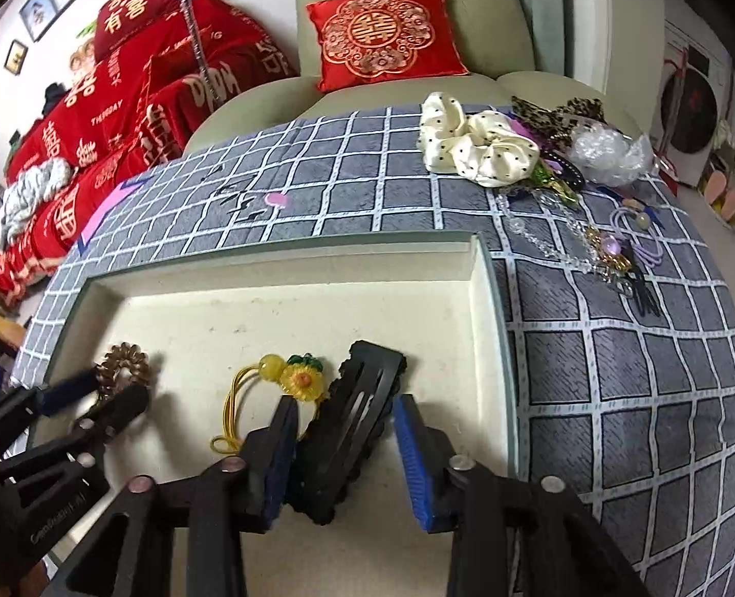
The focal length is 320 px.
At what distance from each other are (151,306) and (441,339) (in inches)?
7.81

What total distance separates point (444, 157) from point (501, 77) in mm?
802

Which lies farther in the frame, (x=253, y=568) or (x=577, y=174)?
(x=577, y=174)

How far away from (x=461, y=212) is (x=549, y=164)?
0.106 metres

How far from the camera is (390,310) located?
15.7 cm

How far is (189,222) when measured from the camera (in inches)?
9.73

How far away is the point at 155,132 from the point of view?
641 mm

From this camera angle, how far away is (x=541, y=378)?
127 millimetres

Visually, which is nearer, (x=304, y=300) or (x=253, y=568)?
(x=253, y=568)

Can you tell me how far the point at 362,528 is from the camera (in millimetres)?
101

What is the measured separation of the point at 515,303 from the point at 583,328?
1.59 inches

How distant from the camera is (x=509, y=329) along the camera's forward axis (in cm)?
14.4

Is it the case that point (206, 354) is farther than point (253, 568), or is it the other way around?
point (206, 354)

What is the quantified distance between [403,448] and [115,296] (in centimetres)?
24.9

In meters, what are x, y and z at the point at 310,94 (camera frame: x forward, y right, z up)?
(0.713, -0.140, 0.557)

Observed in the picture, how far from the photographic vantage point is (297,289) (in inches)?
6.83

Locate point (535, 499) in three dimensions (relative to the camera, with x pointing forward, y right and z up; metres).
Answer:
(0.060, 0.045, -0.050)

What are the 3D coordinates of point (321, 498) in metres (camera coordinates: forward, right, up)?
(0.103, -0.017, -0.076)

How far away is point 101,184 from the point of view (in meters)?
0.795

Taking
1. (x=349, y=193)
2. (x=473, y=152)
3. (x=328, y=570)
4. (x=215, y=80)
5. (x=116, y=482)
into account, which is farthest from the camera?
(x=215, y=80)

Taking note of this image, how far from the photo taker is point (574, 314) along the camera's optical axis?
5.52 inches

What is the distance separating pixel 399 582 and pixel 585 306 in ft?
0.523

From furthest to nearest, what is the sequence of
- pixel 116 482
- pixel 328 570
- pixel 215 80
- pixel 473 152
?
pixel 215 80, pixel 473 152, pixel 116 482, pixel 328 570
